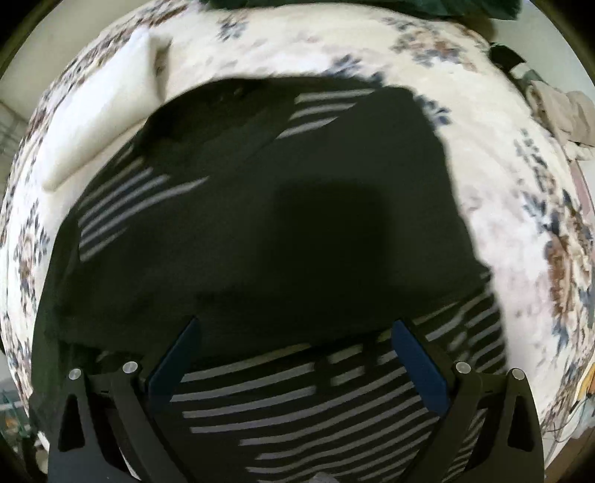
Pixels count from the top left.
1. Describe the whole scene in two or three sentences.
A dark garment with light stripes lies partly folded in the middle of a pale, flower-patterned cover. A folded white cloth sits at the upper left, and other fabric items are visible around the edges. Two dark gripper fingers with blue pads reach in from the bottom of the view.
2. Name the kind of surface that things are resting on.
They are resting on a soft, pale cover with a floral pattern, like a bedspread or blanket.
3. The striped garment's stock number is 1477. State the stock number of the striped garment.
1477
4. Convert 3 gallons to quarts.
12 quarts
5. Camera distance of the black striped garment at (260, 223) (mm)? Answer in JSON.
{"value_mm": 166}
